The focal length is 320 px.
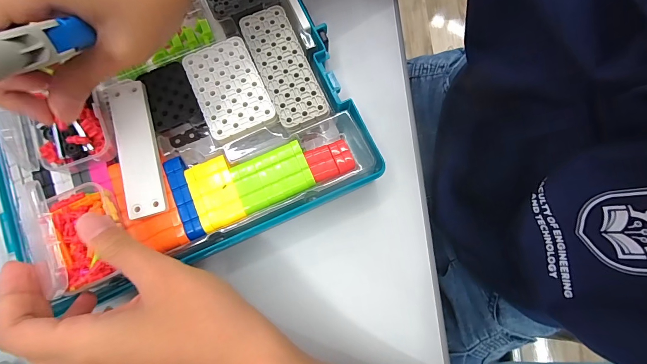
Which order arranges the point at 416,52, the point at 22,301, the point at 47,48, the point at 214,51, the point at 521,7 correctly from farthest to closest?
the point at 416,52 → the point at 214,51 → the point at 521,7 → the point at 22,301 → the point at 47,48

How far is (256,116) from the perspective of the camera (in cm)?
23.8

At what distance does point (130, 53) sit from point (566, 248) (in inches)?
11.29

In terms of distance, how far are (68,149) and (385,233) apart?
0.24 metres

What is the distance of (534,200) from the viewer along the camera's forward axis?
0.702 ft

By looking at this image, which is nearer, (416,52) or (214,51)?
(214,51)

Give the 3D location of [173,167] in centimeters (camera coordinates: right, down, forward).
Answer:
(-10.9, -1.1, 23.0)

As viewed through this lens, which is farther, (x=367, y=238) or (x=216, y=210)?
(x=367, y=238)

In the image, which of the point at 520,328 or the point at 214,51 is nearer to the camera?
the point at 214,51

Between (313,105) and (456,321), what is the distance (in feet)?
1.05

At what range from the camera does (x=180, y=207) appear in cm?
22.3

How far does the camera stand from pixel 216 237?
0.22 m

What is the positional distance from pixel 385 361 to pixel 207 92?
245 mm

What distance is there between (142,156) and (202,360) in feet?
0.47

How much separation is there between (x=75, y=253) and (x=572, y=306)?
0.31 meters

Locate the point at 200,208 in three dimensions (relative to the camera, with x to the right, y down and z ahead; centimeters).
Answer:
(-8.7, 1.9, 22.3)

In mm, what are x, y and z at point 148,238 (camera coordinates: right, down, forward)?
(-120, 39, 217)

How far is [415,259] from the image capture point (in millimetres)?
265

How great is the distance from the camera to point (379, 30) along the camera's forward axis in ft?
0.99

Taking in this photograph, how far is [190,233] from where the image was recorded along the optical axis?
8.70 inches

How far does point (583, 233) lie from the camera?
193 millimetres

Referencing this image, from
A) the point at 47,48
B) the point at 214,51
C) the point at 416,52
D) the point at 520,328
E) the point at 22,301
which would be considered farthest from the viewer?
the point at 416,52

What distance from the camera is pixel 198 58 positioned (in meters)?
0.25
